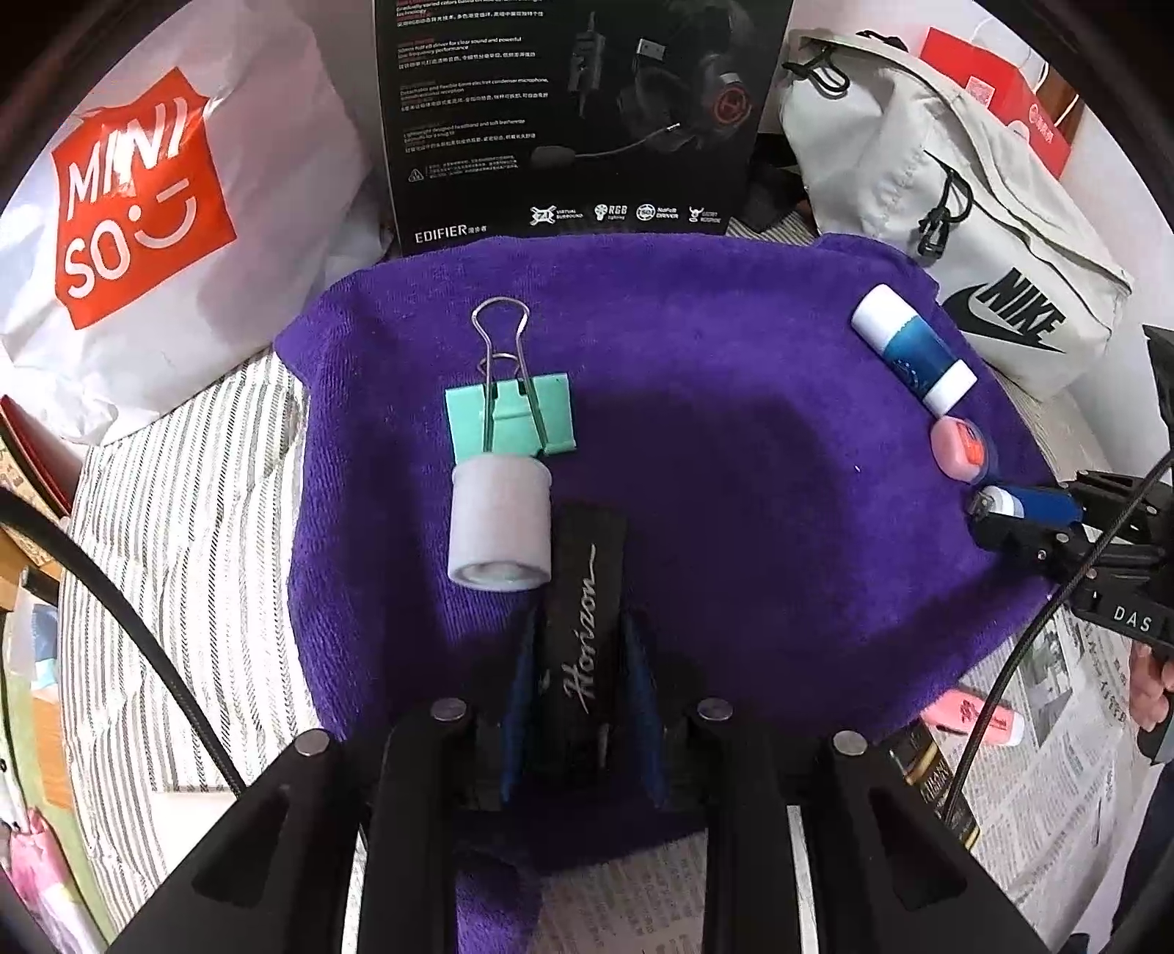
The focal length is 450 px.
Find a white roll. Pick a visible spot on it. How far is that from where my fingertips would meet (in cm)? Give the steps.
Where the fingertips would meet: at (578, 627), depth ≈ 13.1 cm
White roll: at (499, 534), depth ≈ 11.2 cm
Ahead = object depth - fingertip depth = 11.2 - 13.1 = -1.9 cm
Right of the fingertips ≈ -2.0 cm
Down from the fingertips ≈ -2.9 cm
Total distance = √(ahead² + right² + down²) = √((-1.9)² + (-2.0)² + (-2.9)²) = 4.0 cm
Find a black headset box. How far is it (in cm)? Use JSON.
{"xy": [605, 150], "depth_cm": 18.4}
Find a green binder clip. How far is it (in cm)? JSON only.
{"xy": [523, 415], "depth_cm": 14.6}
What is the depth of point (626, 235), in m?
0.175
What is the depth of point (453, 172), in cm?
17.4
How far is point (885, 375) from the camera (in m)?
0.198
